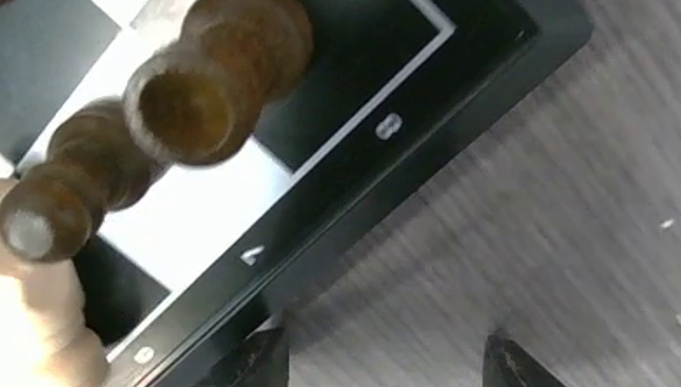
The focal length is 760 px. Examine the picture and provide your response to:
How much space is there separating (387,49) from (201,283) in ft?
0.19

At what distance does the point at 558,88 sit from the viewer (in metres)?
0.12

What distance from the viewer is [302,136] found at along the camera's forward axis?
0.414 feet

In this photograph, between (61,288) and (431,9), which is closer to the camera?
(431,9)

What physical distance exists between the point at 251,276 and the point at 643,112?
0.07 m

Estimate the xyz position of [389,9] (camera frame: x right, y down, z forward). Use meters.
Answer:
(0.008, -0.027, 0.115)

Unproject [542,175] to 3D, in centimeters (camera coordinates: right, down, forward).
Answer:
(3.5, -0.3, 12.9)

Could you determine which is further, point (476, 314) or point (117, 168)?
point (476, 314)

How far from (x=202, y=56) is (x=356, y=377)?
0.08 meters

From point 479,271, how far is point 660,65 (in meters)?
0.05

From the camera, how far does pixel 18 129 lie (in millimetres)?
136

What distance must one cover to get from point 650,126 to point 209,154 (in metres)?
0.07

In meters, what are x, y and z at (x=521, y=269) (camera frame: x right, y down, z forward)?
(0.034, 0.014, 0.137)

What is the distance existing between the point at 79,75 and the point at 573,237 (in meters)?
0.09

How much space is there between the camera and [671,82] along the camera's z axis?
119mm

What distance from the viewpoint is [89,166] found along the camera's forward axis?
0.12 m

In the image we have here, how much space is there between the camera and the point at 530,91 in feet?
0.39

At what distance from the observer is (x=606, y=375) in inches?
5.71

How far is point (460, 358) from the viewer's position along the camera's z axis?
0.485 ft

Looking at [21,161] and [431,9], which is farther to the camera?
[21,161]

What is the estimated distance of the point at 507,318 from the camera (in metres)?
0.14
